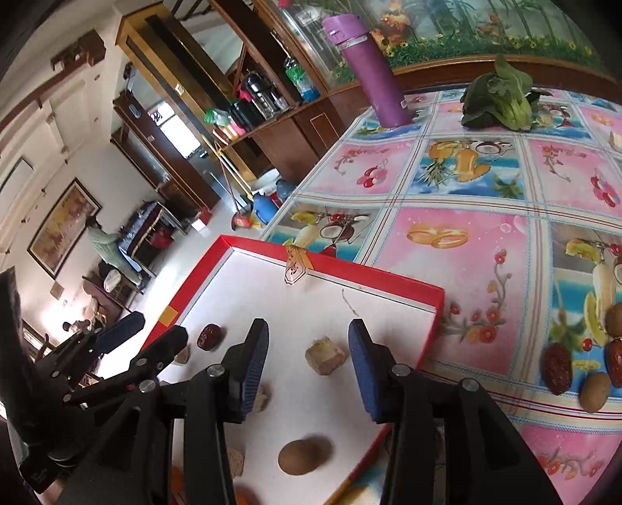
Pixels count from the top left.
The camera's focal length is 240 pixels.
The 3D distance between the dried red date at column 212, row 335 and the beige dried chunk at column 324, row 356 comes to 122 millimetres.
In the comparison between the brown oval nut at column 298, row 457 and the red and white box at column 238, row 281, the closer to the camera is the brown oval nut.
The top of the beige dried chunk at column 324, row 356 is 30 millimetres above the table.
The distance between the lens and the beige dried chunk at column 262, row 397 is 148 millimetres.
